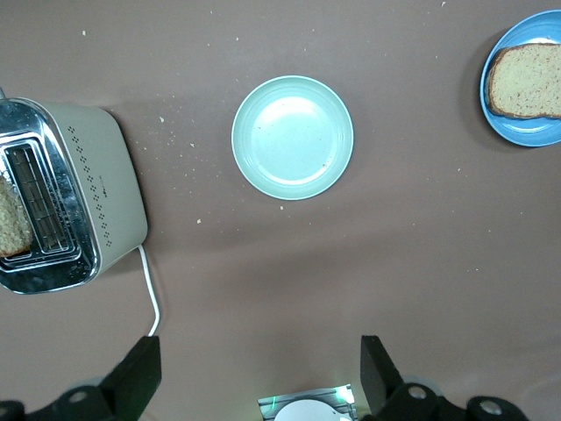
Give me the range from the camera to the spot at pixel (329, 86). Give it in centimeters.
55.4 centimeters
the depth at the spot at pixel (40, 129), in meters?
0.402 meters
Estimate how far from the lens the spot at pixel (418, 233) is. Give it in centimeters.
61.0 centimeters
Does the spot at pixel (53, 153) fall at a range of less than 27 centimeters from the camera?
No
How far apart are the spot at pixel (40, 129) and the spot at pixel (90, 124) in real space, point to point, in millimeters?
88 millimeters
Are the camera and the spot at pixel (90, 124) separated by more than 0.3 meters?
Yes
